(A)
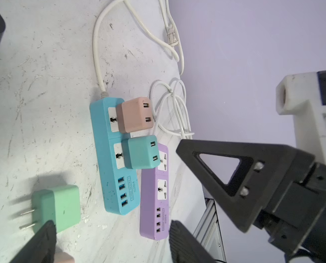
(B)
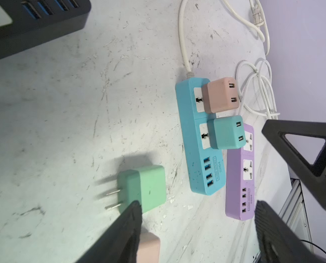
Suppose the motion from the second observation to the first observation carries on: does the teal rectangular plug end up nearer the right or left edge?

left

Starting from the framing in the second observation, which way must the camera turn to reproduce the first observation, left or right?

right

